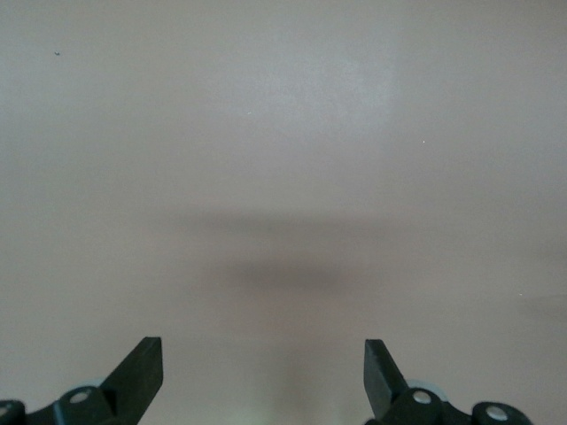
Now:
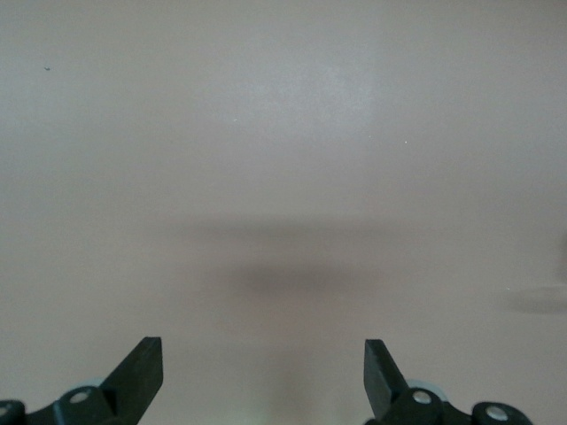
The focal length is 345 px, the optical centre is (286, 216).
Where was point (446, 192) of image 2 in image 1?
[462, 195]
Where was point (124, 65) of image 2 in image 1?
[137, 53]
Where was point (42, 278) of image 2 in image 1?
[46, 268]
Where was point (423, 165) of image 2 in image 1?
[440, 166]
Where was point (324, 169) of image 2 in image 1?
[339, 167]
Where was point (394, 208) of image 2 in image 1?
[408, 209]
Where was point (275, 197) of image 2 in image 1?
[288, 194]
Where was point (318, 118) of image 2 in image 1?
[335, 114]
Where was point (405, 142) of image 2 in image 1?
[422, 142]
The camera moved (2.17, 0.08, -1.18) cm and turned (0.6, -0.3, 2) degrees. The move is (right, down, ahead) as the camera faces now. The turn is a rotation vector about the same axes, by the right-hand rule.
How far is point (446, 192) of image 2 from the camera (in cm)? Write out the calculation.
Same point in image 1: (462, 195)
Lens distortion: small
Corrected for the turn = (462, 195) rotated by (-0.6, 0.3, -2) degrees = (463, 192)
Disparity in x = 463 - 446 = 17 px
Pixels from centre = 463 - 286 = 177 px
Depth = (focal length * move right - pixels from centre * move ahead) / disparity = (345 * 2.17 - 177 * (-1.18)) / 17 = (748.65 - (-208.86)) / 17 = 957.51 / 17 = 56.3 cm
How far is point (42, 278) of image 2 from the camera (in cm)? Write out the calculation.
Same point in image 1: (46, 268)
Lens distortion: small
Corrected for the turn = (46, 268) rotated by (-0.6, 0.3, -2) degrees = (50, 280)
Disparity in x = 50 - 42 = 8 px, too small to triangulate
Depth ≈ 62.6 cm
